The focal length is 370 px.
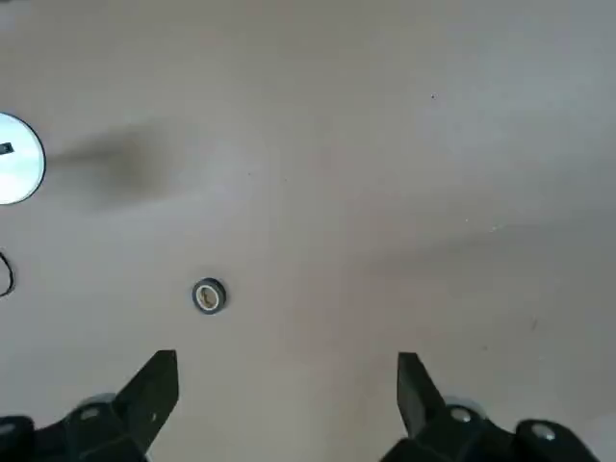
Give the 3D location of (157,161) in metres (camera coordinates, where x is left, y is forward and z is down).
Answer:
(0.234, 0.572, -0.116)

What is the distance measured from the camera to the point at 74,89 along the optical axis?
0.560m

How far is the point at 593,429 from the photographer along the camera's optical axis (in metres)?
0.615

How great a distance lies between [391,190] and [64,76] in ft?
1.712

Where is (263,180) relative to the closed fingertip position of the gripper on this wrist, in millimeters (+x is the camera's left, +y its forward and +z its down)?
(63, 417, -136)

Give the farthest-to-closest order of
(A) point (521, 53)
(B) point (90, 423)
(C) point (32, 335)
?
1. (C) point (32, 335)
2. (A) point (521, 53)
3. (B) point (90, 423)

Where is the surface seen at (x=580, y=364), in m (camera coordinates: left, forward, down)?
(-0.440, 0.601, 0.208)

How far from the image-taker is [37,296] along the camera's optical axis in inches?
23.78

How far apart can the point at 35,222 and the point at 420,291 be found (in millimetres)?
620

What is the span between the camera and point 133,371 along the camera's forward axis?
61.6 centimetres

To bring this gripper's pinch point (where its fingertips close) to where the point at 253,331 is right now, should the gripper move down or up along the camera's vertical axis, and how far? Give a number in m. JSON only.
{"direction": "down", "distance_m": 0.103}

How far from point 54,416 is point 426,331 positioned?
642 mm

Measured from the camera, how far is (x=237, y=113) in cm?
56.0

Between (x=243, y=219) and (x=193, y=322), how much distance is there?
0.614 ft

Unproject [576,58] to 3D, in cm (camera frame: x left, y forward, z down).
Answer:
(-38.8, 54.0, -26.0)

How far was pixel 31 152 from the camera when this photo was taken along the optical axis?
22.14 inches

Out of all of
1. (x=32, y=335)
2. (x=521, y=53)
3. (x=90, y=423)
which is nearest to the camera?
(x=90, y=423)

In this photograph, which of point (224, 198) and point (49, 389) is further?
point (49, 389)

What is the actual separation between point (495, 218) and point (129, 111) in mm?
582

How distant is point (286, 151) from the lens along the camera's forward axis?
567 millimetres

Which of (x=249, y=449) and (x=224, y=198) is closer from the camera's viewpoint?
(x=224, y=198)

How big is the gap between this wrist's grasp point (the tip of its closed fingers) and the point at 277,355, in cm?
47.5

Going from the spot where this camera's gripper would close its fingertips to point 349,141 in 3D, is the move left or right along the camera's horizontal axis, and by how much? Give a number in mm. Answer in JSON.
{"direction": "right", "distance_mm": 69}

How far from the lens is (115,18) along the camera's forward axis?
54.5 centimetres

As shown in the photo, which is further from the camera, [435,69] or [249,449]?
[249,449]

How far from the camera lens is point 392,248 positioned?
1.912 ft

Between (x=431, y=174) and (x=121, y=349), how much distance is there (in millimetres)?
571
